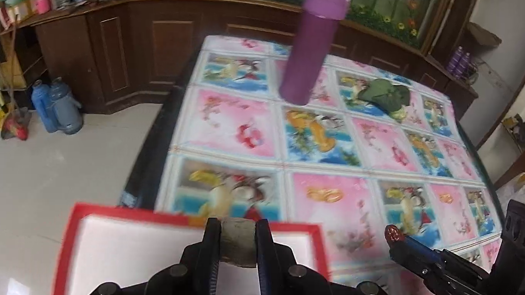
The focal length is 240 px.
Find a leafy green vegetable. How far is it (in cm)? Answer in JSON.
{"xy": [387, 95], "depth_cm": 43.5}
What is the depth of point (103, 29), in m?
0.972
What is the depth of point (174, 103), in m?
0.372
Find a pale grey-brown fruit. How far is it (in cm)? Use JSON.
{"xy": [238, 242], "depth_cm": 11.8}
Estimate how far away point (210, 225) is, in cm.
11.4
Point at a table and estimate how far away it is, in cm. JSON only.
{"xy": [332, 154], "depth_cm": 35.0}
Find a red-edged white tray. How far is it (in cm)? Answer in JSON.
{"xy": [148, 249], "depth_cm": 21.4}
